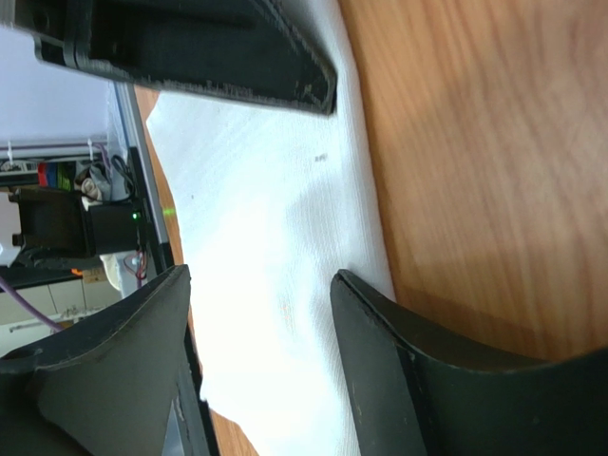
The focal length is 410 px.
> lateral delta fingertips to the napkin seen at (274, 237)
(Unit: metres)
0.005 m right
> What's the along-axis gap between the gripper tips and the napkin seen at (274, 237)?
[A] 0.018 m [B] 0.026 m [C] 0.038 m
C
